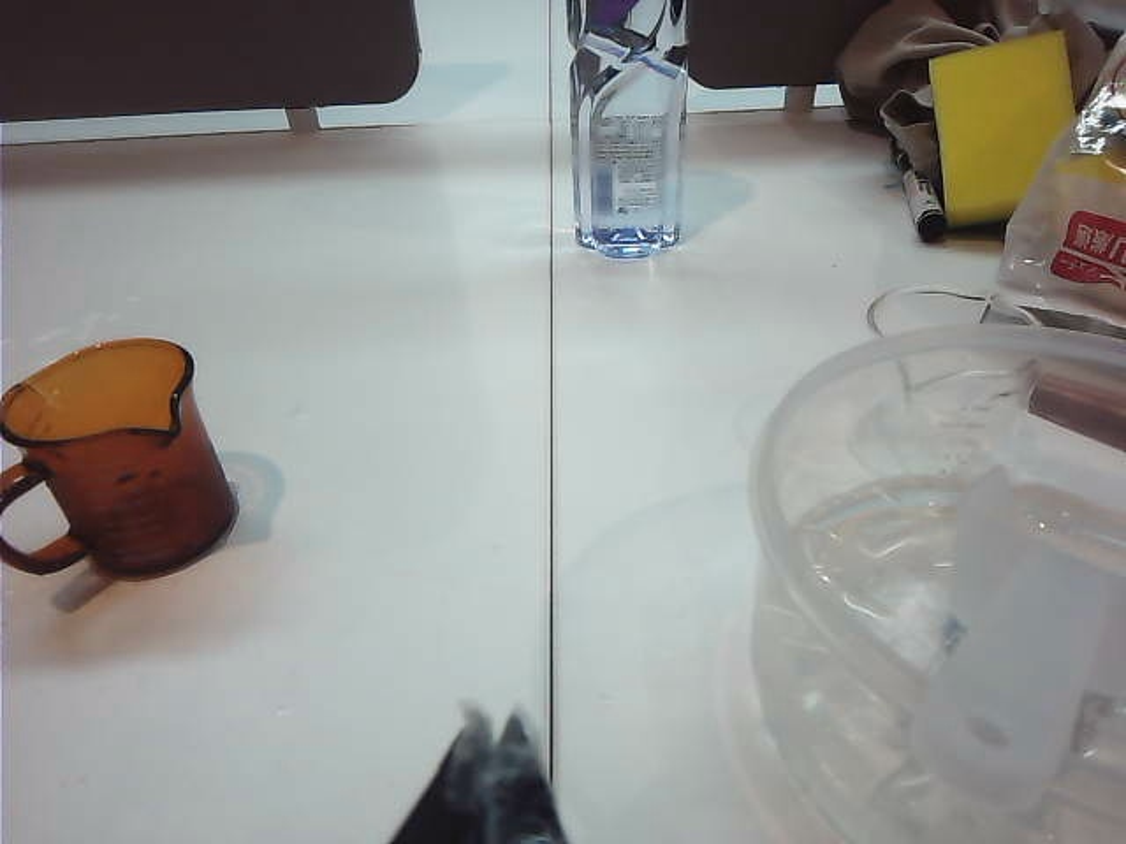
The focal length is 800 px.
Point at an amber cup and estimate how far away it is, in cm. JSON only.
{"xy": [111, 461], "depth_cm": 24.3}
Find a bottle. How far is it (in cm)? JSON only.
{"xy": [628, 123], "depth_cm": 40.8}
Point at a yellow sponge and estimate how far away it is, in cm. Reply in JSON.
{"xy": [1001, 97], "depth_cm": 44.2}
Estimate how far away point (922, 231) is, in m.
0.453
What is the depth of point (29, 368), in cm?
38.1
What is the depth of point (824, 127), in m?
0.612
